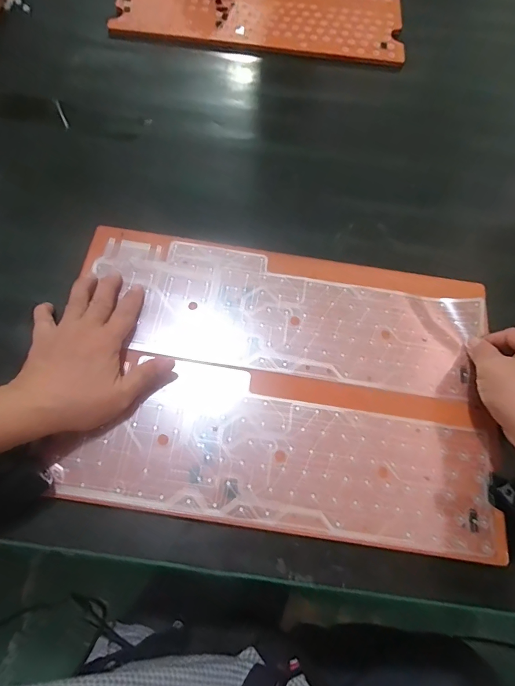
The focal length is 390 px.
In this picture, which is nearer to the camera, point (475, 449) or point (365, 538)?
point (365, 538)

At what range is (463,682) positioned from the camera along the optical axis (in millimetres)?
527

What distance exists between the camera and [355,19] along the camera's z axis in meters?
0.603

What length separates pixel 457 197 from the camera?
2.445 m

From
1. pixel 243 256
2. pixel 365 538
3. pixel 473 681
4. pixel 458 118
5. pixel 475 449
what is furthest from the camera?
pixel 458 118

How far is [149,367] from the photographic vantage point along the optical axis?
0.347m

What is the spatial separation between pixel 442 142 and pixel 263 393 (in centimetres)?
266.9

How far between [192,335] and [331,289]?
15.4 cm

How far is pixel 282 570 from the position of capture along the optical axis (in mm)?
325

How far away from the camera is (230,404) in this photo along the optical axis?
0.366 metres

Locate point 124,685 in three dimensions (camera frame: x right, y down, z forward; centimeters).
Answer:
(-10.2, 26.1, 29.3)

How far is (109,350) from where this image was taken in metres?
0.348

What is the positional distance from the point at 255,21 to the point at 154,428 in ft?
1.997

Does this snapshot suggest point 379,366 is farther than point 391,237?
No

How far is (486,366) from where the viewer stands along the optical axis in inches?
14.02

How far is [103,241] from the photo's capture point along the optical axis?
422 millimetres

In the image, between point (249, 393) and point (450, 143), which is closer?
point (249, 393)

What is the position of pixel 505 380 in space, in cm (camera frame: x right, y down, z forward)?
(21.2, 3.2, 33.7)

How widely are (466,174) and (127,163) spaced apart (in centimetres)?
251.7

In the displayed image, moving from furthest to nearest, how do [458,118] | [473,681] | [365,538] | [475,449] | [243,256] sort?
[458,118], [473,681], [243,256], [475,449], [365,538]

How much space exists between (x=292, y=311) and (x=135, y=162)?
29.4 cm

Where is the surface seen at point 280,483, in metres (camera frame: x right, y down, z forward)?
(0.020, 0.124, 0.341)

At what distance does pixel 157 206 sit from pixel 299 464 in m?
0.380
